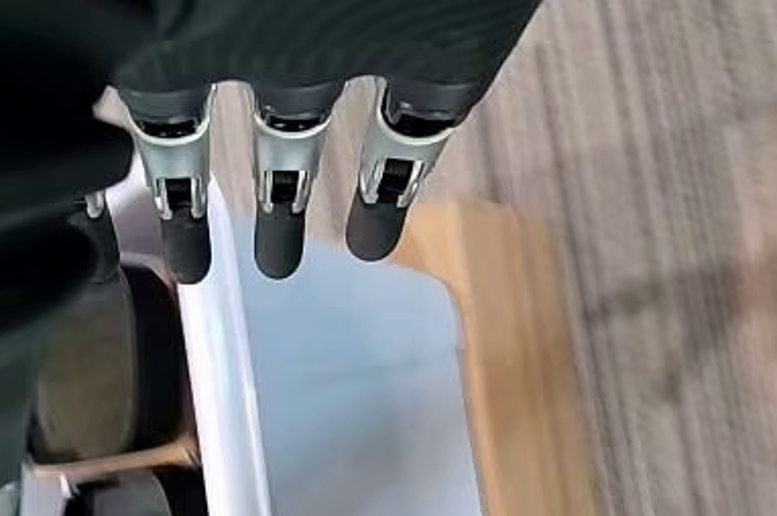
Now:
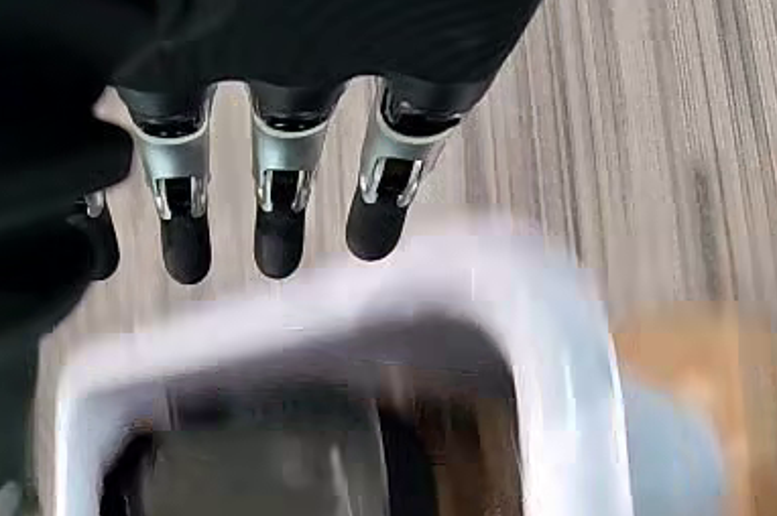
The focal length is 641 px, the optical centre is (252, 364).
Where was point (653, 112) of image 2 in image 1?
hidden
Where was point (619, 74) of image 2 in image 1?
out of view
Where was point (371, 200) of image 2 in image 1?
on the gripper
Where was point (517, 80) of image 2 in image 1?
hidden
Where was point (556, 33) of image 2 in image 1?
out of view
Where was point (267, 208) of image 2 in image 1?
on the gripper
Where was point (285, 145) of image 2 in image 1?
on the gripper
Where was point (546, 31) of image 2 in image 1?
out of view
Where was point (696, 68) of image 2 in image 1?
out of view
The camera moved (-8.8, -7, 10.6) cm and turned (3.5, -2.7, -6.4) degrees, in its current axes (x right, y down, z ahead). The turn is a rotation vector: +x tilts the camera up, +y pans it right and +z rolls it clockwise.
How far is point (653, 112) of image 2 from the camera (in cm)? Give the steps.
In image 1: hidden, so can't triangulate
Depth ≈ 45.9 cm
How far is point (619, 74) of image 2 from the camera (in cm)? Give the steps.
In image 1: out of view, so can't triangulate
Depth ≈ 47.8 cm
